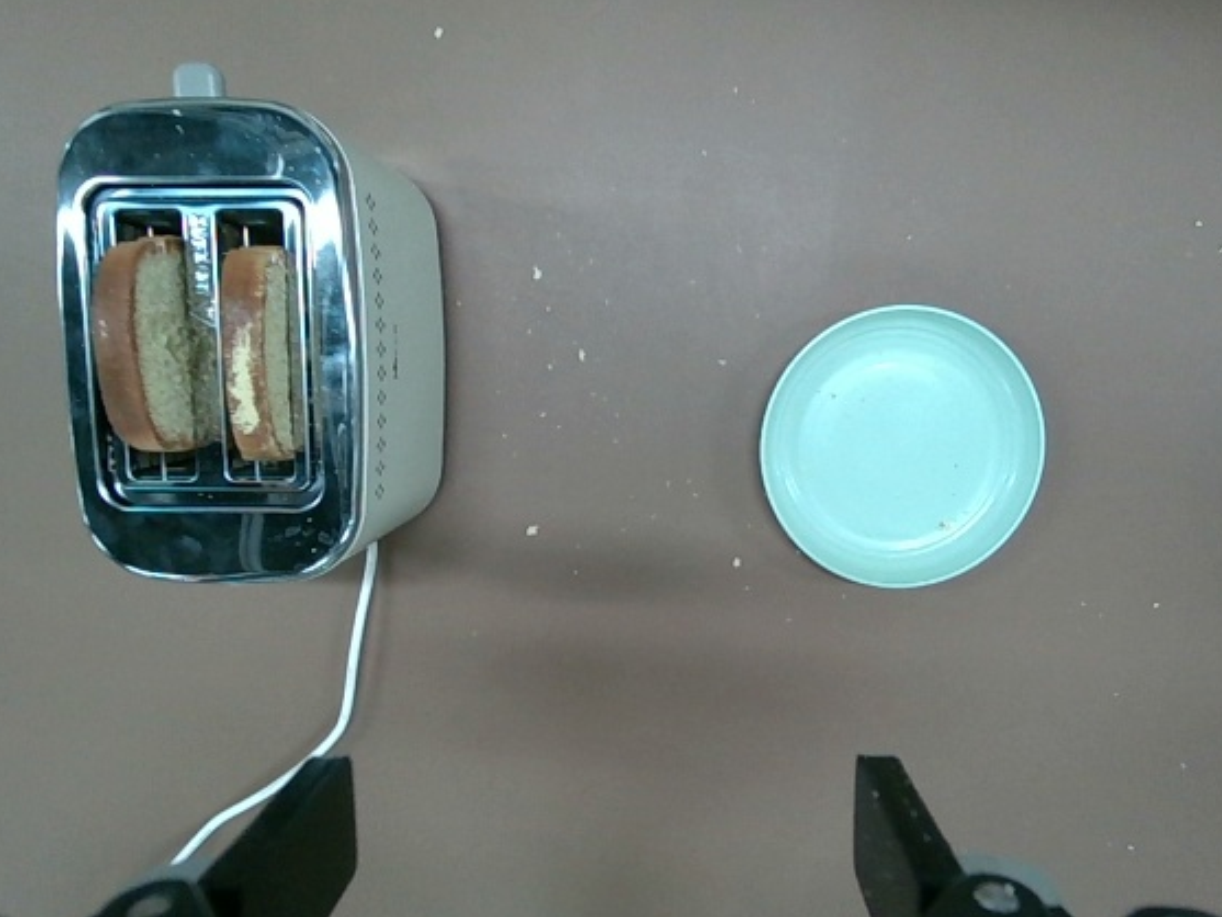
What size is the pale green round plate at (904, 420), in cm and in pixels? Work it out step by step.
True span ≈ 19.6 cm
Opposite edges: (762, 446), (1043, 446)
Span in pixels = 1043 − 762 = 281 px
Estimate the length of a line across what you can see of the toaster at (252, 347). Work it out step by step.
True span ≈ 24.4 cm
Opposite edges: (242, 99), (263, 579)
Span in pixels = √((263 − 242)² + (579 − 99)²) = 480 px
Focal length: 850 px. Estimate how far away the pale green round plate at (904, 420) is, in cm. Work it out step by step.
Distance = focal length × true span / span in pixels = 850 × 19.6 / 281 = 59.3 cm
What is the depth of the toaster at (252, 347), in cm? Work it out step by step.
Distance = focal length × true span / span in pixels = 850 × 24.4 / 480 = 43.2 cm
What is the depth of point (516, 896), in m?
0.66
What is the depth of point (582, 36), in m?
0.58
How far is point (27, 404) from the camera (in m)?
0.62
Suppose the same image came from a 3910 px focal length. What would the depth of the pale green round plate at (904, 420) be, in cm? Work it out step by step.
Distance = focal length × true span / span in pixels = 3910 × 19.6 / 281 = 272.7 cm
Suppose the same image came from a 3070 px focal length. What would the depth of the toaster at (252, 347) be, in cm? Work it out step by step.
Distance = focal length × true span / span in pixels = 3070 × 24.4 / 480 = 156.1 cm
